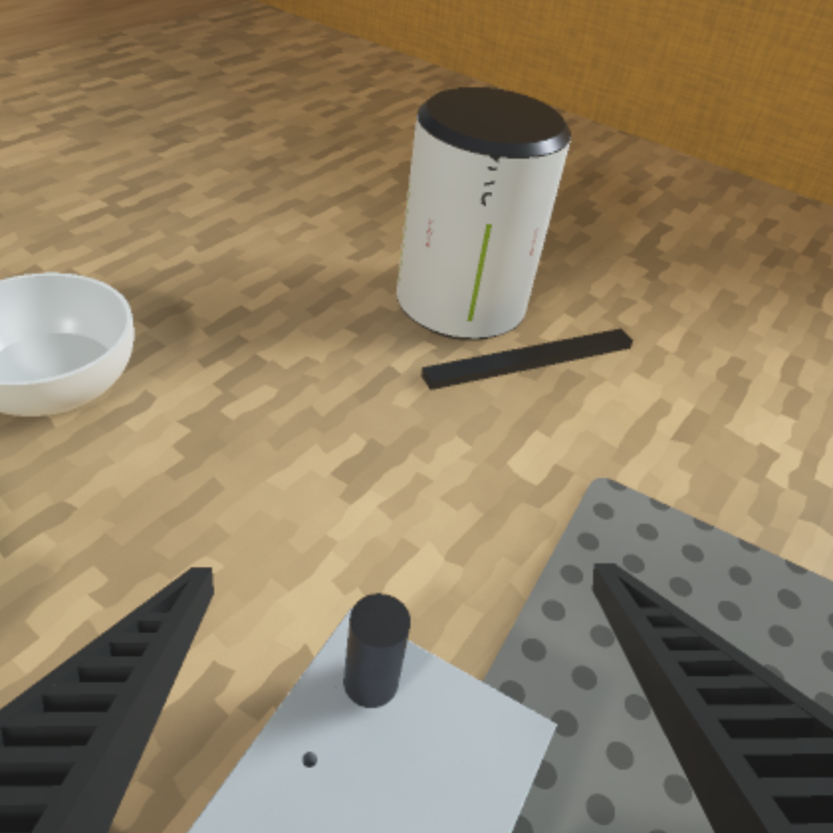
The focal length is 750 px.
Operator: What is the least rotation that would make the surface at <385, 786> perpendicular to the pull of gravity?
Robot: approx. 0 deg
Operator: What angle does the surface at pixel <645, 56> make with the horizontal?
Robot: approx. 90 deg
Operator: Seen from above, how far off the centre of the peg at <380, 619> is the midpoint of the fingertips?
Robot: approx. 1 in
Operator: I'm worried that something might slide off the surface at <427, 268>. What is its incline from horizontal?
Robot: approx. 90 deg
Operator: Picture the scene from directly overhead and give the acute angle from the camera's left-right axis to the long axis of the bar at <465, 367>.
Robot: approx. 24 deg
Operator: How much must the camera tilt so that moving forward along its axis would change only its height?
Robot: approx. 47 deg
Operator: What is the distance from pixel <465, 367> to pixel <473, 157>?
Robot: approx. 4 in
